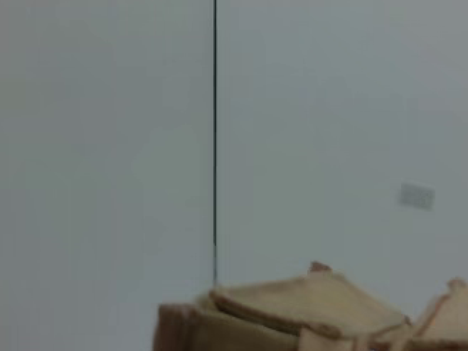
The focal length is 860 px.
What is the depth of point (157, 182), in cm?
80.4
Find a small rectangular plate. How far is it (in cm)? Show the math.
Position in the image: (418, 196)
Edge pixels: (399, 193), (433, 200)
Size in the image = √((433 - 399)² + (200 - 193)²) = 35 px
True size ≈ 3.1 cm
Distance = focal length × true size / size in the image = 860 × 3.1 / 35 = 76.2 cm
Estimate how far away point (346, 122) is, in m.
0.850
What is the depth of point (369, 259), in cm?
83.5
